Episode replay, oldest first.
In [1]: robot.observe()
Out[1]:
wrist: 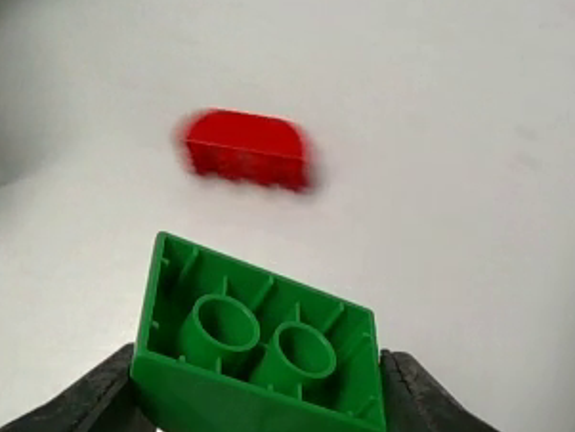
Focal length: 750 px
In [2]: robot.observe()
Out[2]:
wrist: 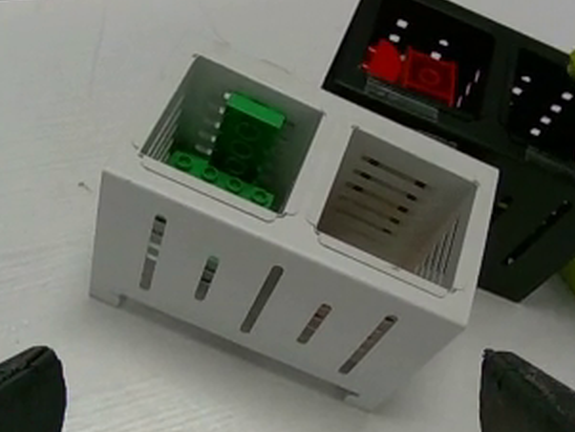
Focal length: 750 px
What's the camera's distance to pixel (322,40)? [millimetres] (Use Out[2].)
627 millimeters

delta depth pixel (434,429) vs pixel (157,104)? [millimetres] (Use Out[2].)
89 millimeters

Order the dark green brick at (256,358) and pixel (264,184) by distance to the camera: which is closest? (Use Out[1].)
The dark green brick at (256,358)

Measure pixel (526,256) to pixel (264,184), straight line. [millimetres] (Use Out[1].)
132 millimeters

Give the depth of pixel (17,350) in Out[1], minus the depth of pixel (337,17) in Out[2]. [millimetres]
-302 millimeters

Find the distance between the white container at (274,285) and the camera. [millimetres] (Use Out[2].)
382 millimeters

